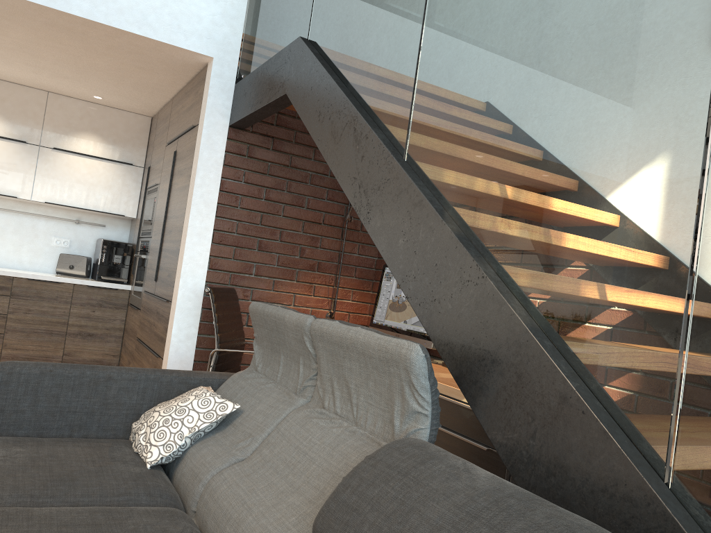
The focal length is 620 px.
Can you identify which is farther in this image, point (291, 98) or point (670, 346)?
point (291, 98)

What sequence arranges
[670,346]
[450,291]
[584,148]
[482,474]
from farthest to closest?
[450,291] > [584,148] > [482,474] > [670,346]

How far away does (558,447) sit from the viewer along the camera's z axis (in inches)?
50.2

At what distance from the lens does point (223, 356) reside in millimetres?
3513

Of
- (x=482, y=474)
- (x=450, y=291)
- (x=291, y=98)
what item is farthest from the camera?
(x=291, y=98)

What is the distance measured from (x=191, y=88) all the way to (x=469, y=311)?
11.1 ft

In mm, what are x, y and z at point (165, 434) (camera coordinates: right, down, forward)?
(-663, 588, 2150)

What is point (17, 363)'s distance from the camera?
2.26 m

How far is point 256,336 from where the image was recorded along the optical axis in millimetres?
2596

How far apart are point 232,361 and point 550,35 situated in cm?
276

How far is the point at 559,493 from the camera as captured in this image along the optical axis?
1.26 meters

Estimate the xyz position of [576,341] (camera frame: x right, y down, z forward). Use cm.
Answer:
(48, 16, 133)

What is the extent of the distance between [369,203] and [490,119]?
0.58m

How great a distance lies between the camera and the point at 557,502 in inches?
49.6

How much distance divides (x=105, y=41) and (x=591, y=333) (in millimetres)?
3594

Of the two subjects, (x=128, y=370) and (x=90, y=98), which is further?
(x=90, y=98)

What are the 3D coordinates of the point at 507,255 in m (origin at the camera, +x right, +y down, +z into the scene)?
(0.38, -0.03, 1.56)

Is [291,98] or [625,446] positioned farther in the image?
[291,98]

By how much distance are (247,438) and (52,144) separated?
4265 millimetres

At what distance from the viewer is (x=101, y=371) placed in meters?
2.38

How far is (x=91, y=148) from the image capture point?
5.43m

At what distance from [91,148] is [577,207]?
5.03 metres

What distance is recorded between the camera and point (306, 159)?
4159 millimetres
